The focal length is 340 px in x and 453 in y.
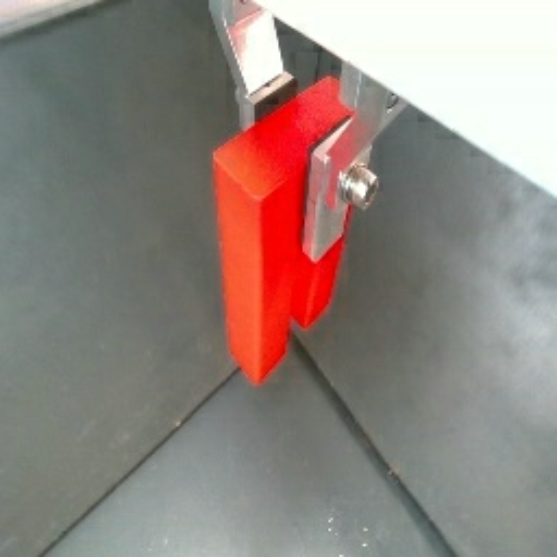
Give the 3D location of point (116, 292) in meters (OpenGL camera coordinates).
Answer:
(-0.103, -0.006, -0.225)

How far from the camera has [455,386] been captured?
0.225 m

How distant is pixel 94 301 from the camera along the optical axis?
8.62 inches

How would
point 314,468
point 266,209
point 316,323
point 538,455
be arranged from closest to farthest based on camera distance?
point 266,209
point 538,455
point 314,468
point 316,323

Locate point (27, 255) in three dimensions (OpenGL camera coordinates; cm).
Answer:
(-14.4, 1.1, -19.9)

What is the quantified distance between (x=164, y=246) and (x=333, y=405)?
0.524 ft

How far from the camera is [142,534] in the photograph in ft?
0.754

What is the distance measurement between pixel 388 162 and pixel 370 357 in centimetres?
11.1

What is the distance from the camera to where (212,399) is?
27.2 cm

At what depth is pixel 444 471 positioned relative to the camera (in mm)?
226

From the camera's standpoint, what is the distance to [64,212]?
0.206 meters

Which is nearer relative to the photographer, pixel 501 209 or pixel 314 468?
pixel 501 209

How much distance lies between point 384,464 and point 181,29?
0.275 metres

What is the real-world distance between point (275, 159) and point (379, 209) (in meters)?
0.153

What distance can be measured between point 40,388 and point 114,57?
0.161 m

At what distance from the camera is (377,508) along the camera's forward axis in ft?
0.795

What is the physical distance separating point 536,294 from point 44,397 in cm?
30.6

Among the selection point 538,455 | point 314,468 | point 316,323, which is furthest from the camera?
point 316,323

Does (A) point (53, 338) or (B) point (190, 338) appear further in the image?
(B) point (190, 338)

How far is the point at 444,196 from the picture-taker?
0.766 feet

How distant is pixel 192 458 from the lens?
252 mm

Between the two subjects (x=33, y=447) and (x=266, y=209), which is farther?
(x=33, y=447)

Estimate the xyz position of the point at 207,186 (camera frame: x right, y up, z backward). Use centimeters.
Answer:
(-4.7, 5.2, -25.0)
